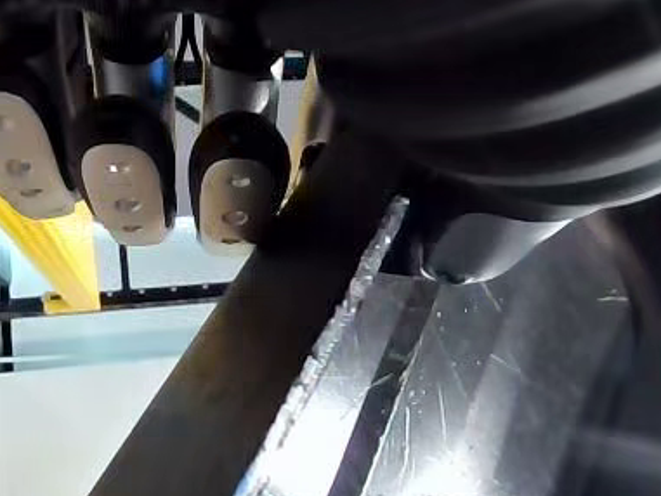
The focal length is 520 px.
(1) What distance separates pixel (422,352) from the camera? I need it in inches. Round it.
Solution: about 6 inches
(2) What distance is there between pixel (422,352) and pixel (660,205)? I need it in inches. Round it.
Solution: about 4 inches
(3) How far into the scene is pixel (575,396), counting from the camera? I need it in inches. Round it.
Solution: about 7 inches
